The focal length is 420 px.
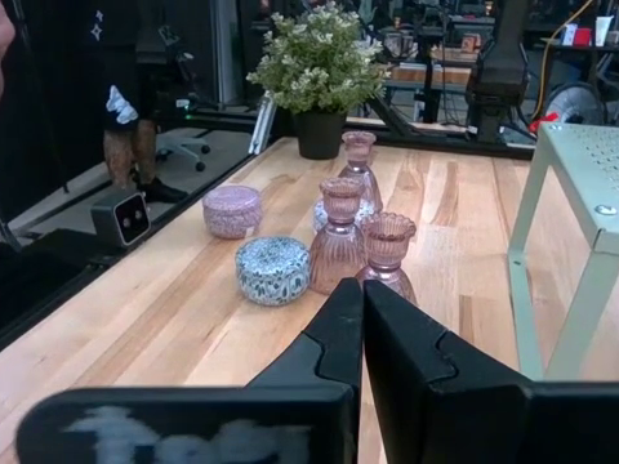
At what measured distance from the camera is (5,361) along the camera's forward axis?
11.98 inches

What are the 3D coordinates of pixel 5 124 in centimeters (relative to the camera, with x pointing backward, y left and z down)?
(-233.1, 163.3, -58.0)

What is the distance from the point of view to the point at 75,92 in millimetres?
2864

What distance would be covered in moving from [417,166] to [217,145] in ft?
10.037

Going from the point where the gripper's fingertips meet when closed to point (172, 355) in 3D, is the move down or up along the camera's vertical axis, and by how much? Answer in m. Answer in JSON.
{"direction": "down", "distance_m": 0.070}

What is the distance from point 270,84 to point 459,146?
33.9 cm

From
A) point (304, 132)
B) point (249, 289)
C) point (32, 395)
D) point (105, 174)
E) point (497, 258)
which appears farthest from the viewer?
point (105, 174)

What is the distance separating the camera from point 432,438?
0.060 meters

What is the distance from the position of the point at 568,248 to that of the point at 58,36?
10.258 feet

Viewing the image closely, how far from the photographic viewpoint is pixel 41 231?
2.330m

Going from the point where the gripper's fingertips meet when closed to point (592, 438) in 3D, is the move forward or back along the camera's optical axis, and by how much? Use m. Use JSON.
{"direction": "back", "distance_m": 0.074}

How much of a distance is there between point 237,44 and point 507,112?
348.8cm

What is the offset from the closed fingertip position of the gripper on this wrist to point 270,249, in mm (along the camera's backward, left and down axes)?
(-251, 49, -4)

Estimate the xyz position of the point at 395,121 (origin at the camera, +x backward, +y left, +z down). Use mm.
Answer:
(-750, -155, -198)

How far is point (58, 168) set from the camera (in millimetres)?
2768

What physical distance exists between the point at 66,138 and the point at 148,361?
2995 millimetres

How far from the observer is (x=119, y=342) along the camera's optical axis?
32.2cm

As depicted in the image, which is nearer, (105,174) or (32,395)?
(32,395)

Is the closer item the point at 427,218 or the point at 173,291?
the point at 173,291

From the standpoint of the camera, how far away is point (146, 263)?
414 mm

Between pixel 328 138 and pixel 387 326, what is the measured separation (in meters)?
0.598

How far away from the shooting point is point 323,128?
25.24 inches

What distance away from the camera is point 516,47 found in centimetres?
60.9

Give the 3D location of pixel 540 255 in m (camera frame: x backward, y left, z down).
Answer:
(-0.425, -0.241, 0.025)

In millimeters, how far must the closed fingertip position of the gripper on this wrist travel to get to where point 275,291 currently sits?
243

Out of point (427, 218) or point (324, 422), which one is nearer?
point (324, 422)

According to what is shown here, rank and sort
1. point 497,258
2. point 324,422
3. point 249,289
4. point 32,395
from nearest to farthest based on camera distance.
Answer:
point 324,422, point 32,395, point 249,289, point 497,258
